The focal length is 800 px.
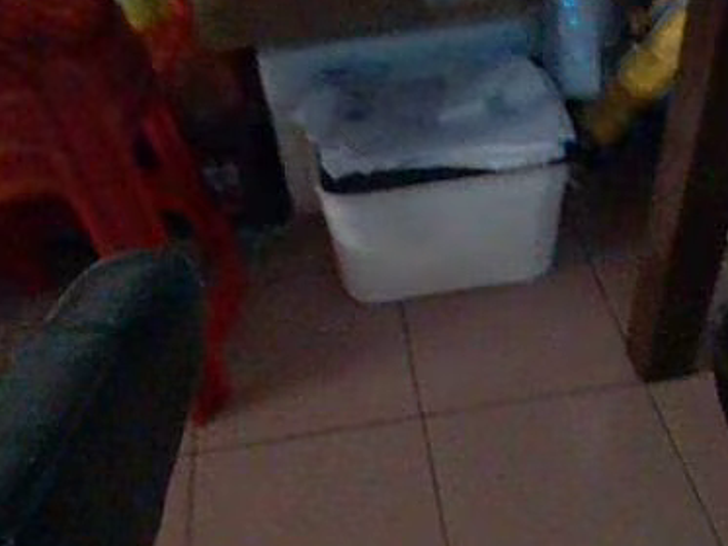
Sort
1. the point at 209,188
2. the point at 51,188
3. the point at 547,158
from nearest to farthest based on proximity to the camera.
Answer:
1. the point at 51,188
2. the point at 547,158
3. the point at 209,188

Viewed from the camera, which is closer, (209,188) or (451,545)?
(451,545)

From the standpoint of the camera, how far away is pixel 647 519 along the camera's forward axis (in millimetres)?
853

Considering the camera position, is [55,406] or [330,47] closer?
[55,406]

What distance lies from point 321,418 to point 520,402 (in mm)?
246

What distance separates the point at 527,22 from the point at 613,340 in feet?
1.46

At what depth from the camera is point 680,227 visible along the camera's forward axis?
0.80m

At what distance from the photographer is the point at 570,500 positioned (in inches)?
34.66

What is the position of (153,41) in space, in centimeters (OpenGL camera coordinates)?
(-29.3, 32.2, -111.6)

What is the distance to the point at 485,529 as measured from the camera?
0.87 metres

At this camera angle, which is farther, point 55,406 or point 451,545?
point 451,545

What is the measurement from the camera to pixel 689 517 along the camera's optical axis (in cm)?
84.8

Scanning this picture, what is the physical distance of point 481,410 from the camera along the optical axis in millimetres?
976

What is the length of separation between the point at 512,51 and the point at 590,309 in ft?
1.21

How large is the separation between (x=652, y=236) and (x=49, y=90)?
0.63 metres

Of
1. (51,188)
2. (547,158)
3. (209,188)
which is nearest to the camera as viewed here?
(51,188)

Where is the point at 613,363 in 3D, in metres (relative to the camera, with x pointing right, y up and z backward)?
(0.316, -0.115, -0.999)

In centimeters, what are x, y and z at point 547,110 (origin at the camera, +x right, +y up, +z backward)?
(22.7, 20.2, -97.3)

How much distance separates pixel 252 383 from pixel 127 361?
38.93 inches

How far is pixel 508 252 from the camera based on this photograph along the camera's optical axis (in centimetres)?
108.1

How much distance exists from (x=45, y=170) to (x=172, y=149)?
0.869ft

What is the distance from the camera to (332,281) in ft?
3.82

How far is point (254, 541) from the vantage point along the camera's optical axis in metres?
0.90
